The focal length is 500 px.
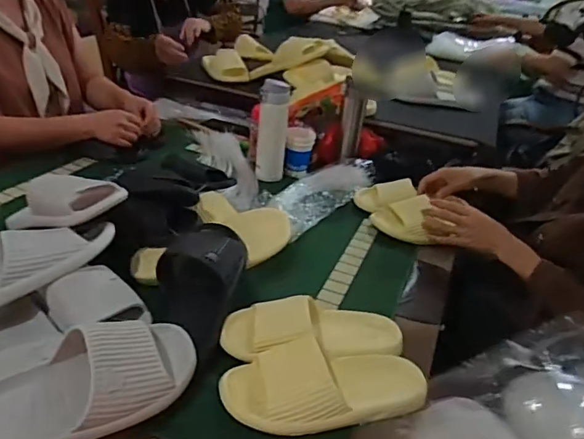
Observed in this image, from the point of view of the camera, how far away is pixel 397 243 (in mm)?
966

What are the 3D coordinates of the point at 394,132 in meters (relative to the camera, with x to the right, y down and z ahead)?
(0.283, -0.239, 1.368)

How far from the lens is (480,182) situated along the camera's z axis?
3.573 ft

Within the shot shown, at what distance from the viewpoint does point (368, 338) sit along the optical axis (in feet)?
2.330

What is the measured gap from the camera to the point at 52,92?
48.77 inches

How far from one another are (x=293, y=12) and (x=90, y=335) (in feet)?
8.005

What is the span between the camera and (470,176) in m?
1.081

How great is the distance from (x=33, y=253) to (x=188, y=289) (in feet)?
0.679

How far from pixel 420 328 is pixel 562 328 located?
0.821 ft

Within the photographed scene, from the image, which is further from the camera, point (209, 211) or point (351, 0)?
point (351, 0)

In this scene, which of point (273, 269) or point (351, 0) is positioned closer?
point (273, 269)

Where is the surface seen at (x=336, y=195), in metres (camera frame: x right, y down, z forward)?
(0.100, -0.055, 1.113)

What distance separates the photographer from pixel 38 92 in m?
1.206

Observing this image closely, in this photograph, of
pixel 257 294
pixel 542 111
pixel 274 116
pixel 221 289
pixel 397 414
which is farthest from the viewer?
pixel 542 111

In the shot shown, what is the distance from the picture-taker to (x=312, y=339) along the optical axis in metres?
0.620

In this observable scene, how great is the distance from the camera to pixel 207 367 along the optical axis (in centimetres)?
64.7

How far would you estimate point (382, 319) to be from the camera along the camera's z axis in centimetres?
72.0

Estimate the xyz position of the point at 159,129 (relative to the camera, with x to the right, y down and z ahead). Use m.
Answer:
(-0.339, -0.231, 1.269)

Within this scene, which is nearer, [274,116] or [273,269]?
[273,269]

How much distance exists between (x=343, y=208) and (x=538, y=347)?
596 millimetres

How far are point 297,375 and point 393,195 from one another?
562 mm

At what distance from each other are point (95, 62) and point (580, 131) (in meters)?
1.788

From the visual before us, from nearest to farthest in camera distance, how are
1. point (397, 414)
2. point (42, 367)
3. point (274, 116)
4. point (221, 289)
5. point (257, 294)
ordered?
point (42, 367), point (397, 414), point (221, 289), point (257, 294), point (274, 116)
